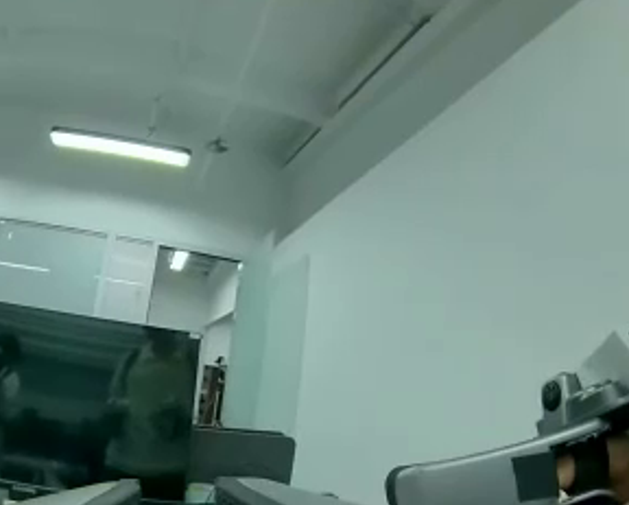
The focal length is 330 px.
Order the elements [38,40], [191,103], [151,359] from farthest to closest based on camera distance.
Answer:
[191,103], [38,40], [151,359]

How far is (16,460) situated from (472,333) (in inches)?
62.12

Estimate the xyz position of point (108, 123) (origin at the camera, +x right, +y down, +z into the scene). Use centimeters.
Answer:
(-206.6, -151.7, 305.8)

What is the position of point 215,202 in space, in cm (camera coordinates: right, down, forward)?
(-103.6, -57.2, 353.3)

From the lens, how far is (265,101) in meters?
2.957

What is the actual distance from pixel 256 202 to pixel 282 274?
1.091m

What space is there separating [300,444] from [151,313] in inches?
76.86

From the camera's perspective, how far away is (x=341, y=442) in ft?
5.889

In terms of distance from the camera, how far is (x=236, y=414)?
9.048ft

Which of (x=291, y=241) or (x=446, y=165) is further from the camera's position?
(x=291, y=241)

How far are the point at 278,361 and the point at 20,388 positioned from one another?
2.399m

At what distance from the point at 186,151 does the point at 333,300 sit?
1.657 meters

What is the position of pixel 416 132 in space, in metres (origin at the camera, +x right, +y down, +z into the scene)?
(0.665, -0.755, 2.240)

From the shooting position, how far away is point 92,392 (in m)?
0.470

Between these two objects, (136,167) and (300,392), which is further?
(136,167)

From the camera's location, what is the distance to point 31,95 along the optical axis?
95.76 inches

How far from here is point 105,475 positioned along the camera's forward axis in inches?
16.59

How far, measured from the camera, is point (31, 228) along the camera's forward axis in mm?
2411

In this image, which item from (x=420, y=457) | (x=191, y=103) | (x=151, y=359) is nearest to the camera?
(x=151, y=359)

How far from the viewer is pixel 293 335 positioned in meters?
2.628

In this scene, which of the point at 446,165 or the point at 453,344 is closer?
the point at 453,344

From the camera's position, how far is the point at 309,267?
2760 mm

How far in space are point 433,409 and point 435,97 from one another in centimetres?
176.2
